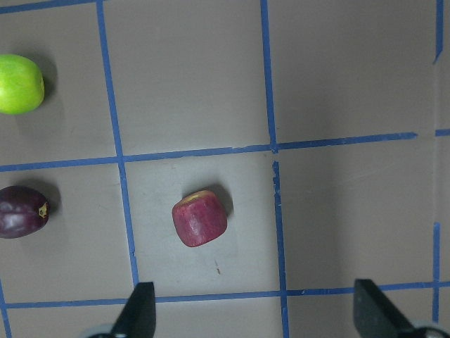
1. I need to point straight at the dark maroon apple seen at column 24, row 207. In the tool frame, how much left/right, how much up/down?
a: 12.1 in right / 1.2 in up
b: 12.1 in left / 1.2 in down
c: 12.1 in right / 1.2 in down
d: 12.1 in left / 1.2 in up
b
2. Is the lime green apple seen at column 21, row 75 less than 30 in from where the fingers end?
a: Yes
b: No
a
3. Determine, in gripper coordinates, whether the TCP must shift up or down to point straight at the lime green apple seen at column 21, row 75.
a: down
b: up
b
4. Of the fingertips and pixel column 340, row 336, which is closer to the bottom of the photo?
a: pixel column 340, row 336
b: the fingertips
a
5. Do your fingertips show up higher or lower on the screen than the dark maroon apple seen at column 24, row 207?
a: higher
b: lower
b
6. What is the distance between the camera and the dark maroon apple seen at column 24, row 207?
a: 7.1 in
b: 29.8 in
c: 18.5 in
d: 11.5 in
c
